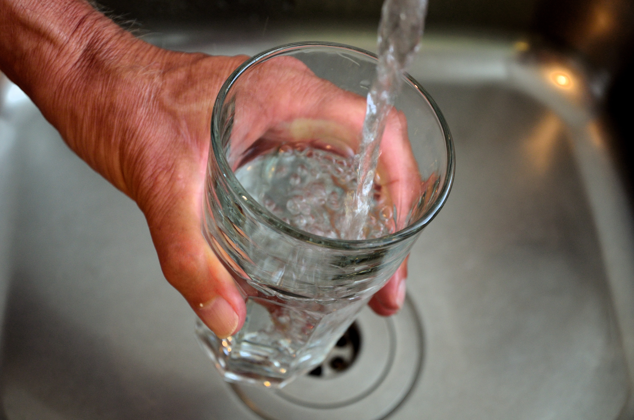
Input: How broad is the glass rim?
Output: The glass rim: about 8.0 centimetres.
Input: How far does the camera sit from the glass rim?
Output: That's 28.4 centimetres.
